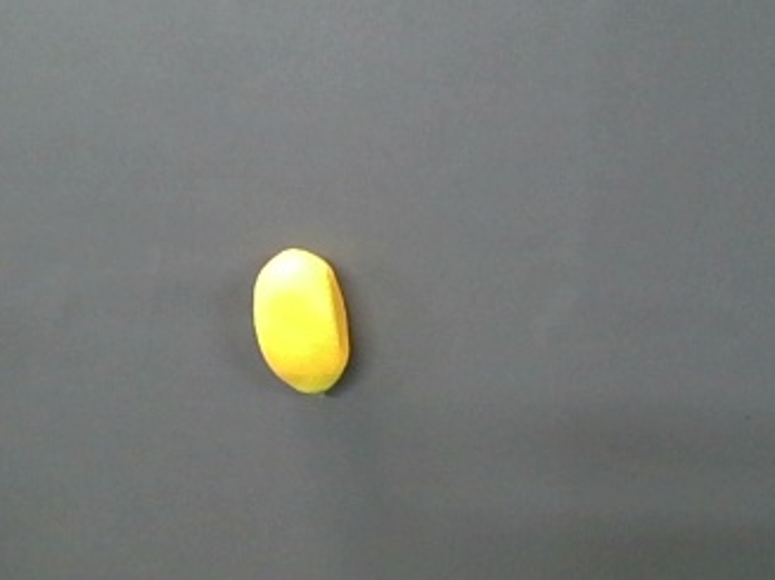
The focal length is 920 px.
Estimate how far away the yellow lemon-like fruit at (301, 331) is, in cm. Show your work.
Real span ~ 8.5 cm
Opposite edges: (292, 249), (308, 392)
Apparent span = sqrt((308 - 292)**2 + (392 - 249)**2) = 144 px
Distance from the camera = focal length * real span / apparent span = 920 * 8.5 / 144 = 54.3 cm
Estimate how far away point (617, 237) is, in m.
0.548
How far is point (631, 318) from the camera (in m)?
0.557
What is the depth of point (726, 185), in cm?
54.0
